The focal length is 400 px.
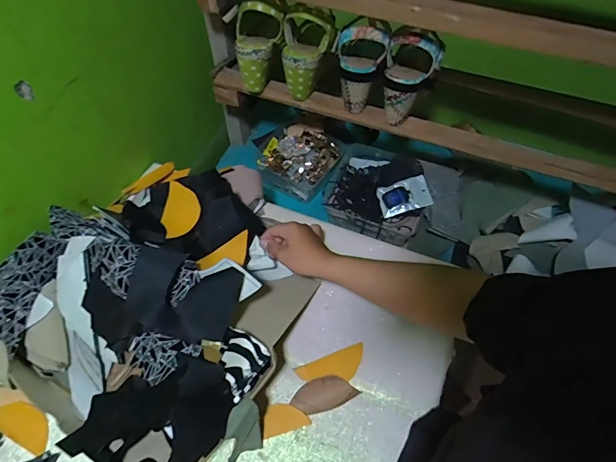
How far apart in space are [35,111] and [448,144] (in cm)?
60.4

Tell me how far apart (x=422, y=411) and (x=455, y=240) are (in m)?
0.371

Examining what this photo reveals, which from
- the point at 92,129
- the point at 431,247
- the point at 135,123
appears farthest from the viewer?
the point at 431,247

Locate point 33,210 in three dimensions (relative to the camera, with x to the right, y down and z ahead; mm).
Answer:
(-381, -28, 549)

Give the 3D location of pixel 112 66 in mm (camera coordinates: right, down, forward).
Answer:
(-293, -246, 596)

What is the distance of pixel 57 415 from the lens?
45.8 cm

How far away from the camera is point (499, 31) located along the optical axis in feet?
1.652

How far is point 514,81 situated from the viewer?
732 mm

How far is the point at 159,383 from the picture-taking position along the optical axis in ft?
1.543

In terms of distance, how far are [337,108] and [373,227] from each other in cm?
24.8

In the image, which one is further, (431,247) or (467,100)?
(467,100)

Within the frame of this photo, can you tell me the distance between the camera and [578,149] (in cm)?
93.6

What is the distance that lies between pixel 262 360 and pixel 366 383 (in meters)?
0.183

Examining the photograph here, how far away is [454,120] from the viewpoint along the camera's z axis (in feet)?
3.404

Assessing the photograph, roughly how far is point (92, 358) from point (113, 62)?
0.425m

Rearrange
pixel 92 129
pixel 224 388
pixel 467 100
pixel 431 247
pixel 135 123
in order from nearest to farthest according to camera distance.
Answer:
pixel 224 388 < pixel 92 129 < pixel 135 123 < pixel 431 247 < pixel 467 100

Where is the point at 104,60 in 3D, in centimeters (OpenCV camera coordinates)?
(-29.7, -24.8, 58.0)

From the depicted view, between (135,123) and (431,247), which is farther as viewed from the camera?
(431,247)

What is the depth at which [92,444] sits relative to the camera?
0.423 metres

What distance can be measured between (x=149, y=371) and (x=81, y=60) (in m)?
0.427

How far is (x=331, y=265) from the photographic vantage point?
53.0 centimetres

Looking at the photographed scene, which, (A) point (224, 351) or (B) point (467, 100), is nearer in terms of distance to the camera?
(A) point (224, 351)

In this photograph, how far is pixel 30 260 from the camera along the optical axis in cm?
53.0
